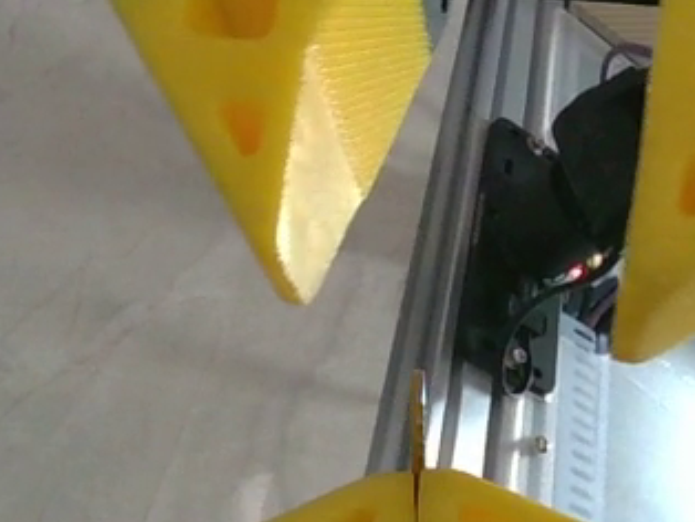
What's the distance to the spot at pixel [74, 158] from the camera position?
~41.8 centimeters
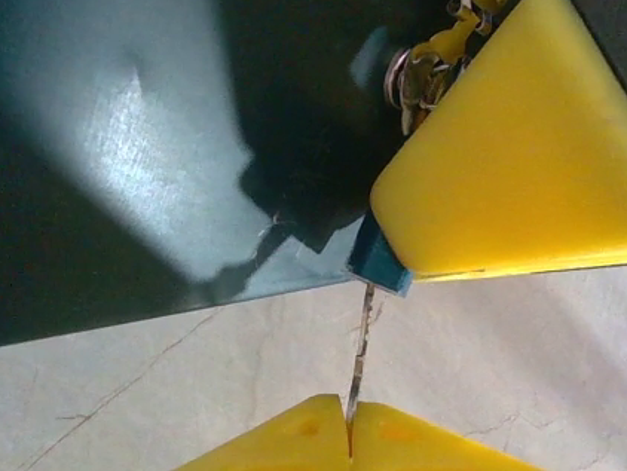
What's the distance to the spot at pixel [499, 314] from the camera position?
~30.5 centimeters
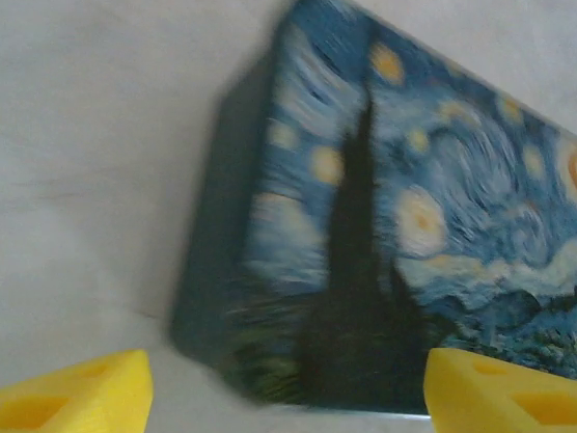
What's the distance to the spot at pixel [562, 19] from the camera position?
~37.4 centimeters
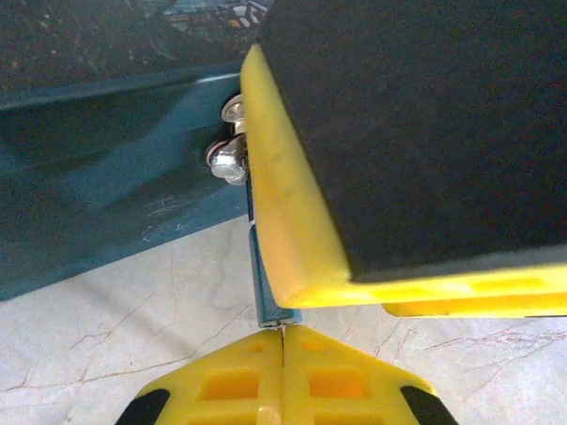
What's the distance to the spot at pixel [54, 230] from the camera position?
~9.0 centimeters
